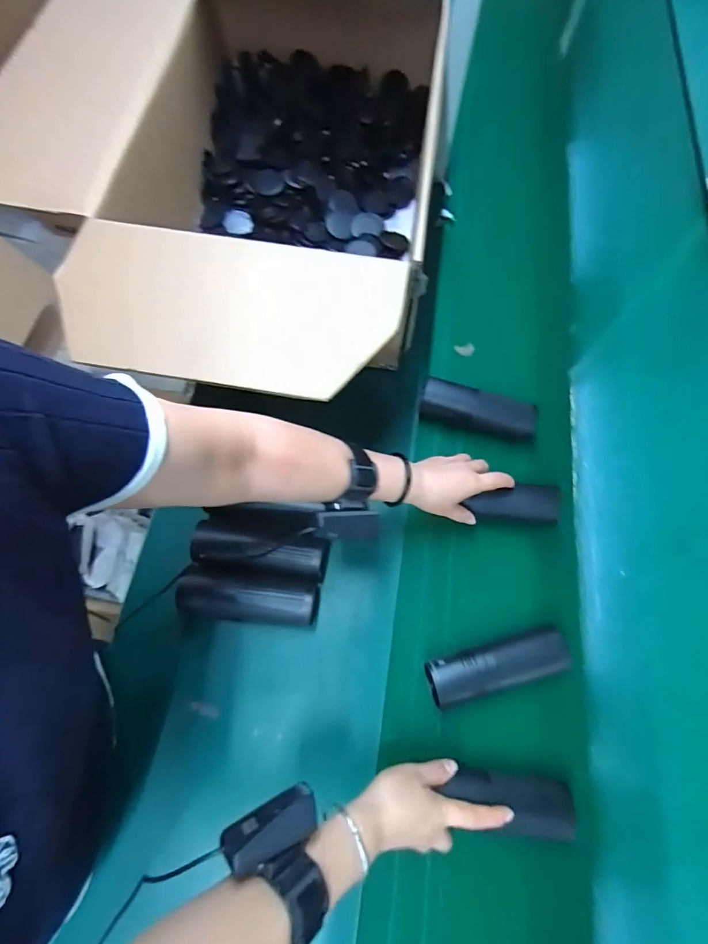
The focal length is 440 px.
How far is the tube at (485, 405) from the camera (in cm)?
64.5
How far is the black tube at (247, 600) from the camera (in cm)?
55.1
